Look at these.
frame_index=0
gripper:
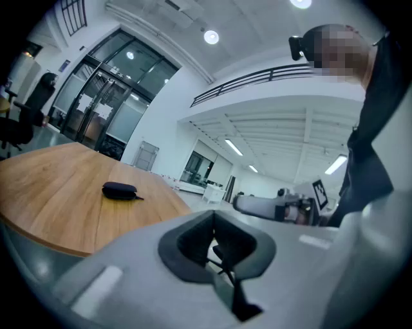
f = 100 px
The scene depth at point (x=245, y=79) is 1.81 m.
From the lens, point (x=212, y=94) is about 2.51 m away.
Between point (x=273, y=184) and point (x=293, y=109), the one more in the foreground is point (x=293, y=109).
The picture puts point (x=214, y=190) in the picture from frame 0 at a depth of 3.70 m.
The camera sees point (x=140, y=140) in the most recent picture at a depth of 2.59 m.
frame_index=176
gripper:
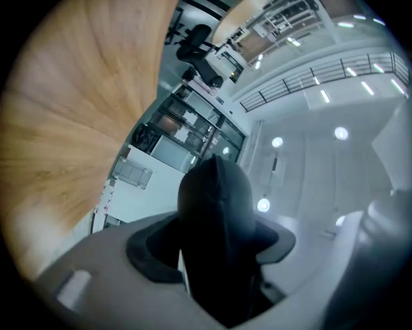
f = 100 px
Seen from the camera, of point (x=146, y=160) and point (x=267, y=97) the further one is point (x=267, y=97).
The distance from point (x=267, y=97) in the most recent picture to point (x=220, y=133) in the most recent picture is 2.60 m.
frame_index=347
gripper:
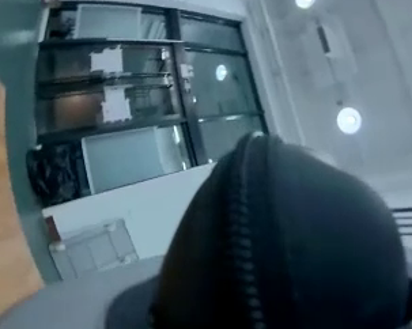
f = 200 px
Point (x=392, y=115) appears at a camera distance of 2.40 m.
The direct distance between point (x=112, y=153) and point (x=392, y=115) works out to 4.59 m.
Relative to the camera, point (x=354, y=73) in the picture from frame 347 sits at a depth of 2.76 m.
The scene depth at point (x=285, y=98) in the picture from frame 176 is 2.89 m.
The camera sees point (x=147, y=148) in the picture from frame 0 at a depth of 2.73 m.
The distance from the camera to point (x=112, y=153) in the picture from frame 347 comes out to 3.25 m.
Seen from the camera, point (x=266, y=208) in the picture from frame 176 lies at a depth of 3.06 m.
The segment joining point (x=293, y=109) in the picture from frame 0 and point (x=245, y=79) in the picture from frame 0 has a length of 1.39 m.
